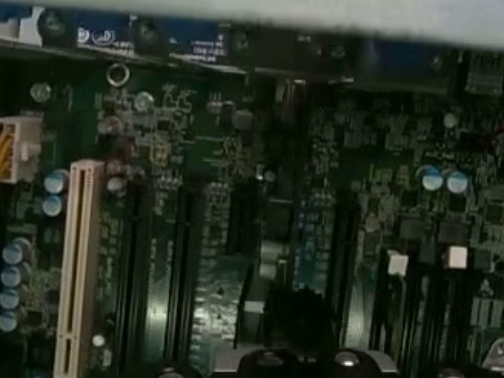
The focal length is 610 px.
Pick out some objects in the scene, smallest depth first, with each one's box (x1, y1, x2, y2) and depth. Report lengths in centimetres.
1. blue silver capacitor: [419, 166, 446, 192]; 23.2 cm
2. blue silver capacitor: [41, 194, 65, 218]; 23.4 cm
3. blue silver capacitor: [43, 169, 69, 195]; 23.4 cm
4. blue silver capacitor: [2, 237, 32, 266]; 23.5 cm
5. blue silver capacitor: [0, 263, 31, 289]; 23.5 cm
6. black memory slot: [326, 192, 360, 344]; 23.6 cm
7. black memory slot: [369, 252, 393, 352]; 23.7 cm
8. black memory slot: [226, 181, 258, 257]; 23.9 cm
9. black memory slot: [115, 184, 152, 372]; 24.0 cm
10. black memory slot: [164, 186, 203, 363]; 24.0 cm

